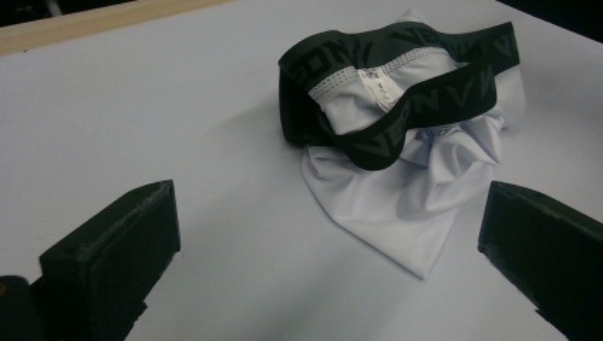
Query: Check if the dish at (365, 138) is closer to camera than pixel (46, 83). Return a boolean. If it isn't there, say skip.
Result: skip
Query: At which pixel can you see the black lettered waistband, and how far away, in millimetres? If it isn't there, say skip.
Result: (398, 121), 187 millimeters
